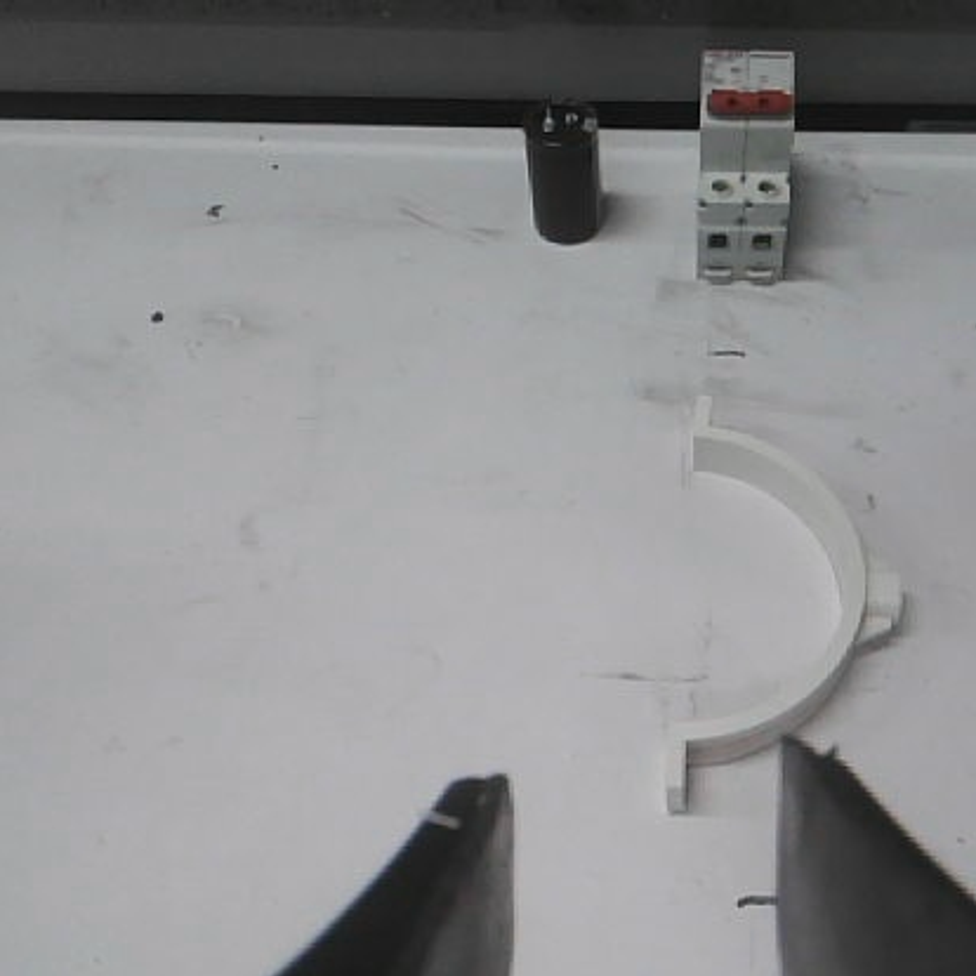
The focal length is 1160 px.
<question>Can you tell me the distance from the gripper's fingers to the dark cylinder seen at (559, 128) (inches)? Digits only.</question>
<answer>15</answer>
